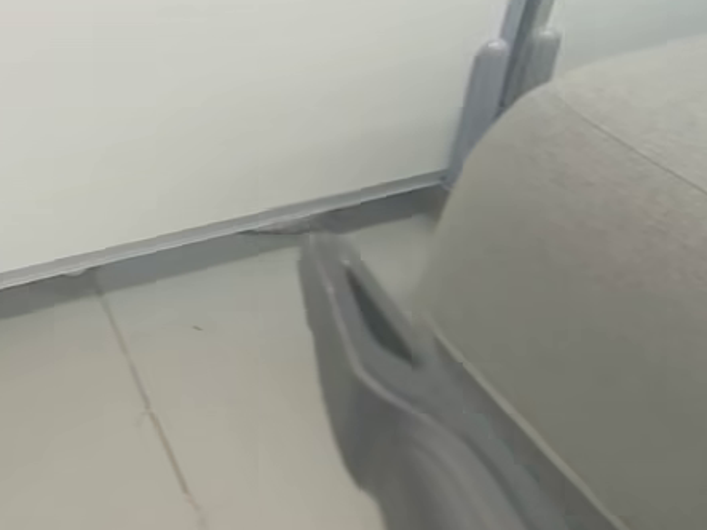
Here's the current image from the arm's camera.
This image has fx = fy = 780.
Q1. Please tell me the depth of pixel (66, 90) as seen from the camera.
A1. The estimated depth of pixel (66, 90) from the camera is 0.648 m.

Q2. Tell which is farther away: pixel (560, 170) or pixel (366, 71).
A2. Comparing how far pixel (560, 170) and pixel (366, 71) are from the camera, the farther is pixel (366, 71).

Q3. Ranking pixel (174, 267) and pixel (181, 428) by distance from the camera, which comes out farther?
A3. Between pixel (174, 267) and pixel (181, 428), the more distant from the lens is pixel (174, 267).

